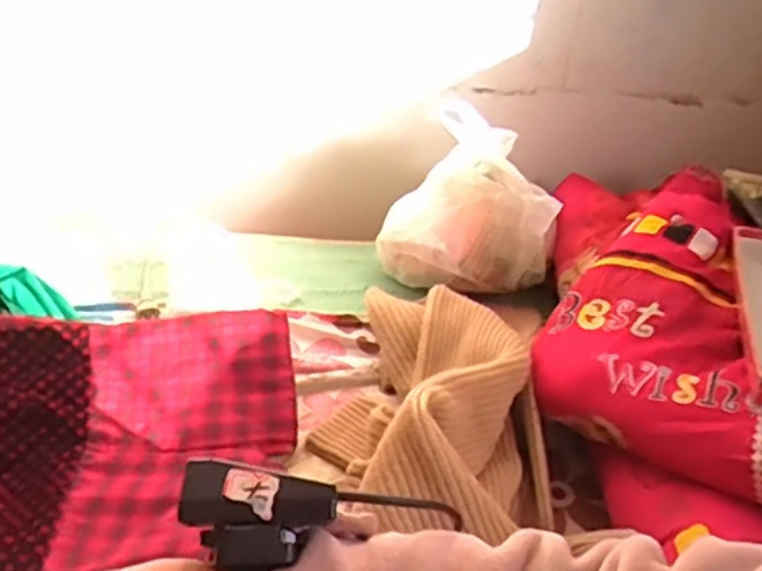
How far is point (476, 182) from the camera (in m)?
0.951
